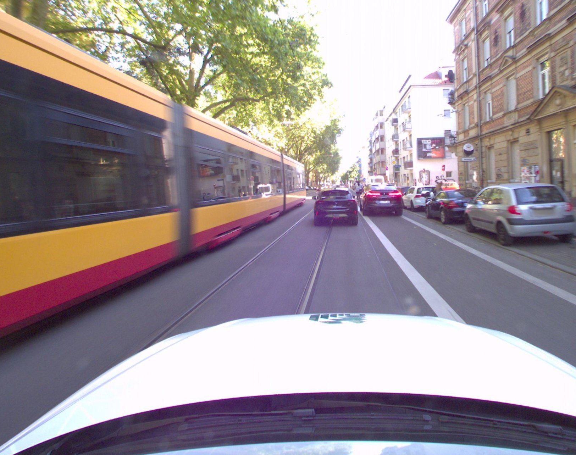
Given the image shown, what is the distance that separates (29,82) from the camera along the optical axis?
3714 mm

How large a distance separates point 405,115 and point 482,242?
147ft

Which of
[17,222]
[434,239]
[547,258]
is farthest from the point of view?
[434,239]

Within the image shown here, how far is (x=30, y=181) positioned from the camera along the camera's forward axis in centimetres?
644

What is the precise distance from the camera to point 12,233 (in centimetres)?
352

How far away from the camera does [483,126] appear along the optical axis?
21952 mm

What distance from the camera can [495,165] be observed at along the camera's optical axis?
2103 cm

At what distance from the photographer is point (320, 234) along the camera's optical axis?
10.8 metres

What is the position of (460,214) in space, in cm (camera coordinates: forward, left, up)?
(1184, -634, 45)

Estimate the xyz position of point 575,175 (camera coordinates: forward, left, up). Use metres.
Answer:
(13.45, -12.71, 2.19)

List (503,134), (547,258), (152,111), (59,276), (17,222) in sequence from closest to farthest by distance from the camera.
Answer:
(17,222)
(59,276)
(152,111)
(547,258)
(503,134)

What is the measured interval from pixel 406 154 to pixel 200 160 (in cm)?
4700

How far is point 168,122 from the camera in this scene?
630 cm

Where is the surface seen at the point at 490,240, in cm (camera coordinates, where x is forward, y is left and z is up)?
(863, -541, -36)

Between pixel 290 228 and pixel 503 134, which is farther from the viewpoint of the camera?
pixel 503 134

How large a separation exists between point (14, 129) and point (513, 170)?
2221 cm

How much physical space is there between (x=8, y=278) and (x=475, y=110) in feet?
87.6

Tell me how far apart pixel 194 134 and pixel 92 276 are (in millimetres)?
3796

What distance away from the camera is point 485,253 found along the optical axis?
24.1ft

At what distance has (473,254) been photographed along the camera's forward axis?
23.5 ft

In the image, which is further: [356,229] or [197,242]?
[356,229]

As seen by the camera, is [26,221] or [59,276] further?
[59,276]

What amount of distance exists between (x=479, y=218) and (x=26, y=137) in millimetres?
10408
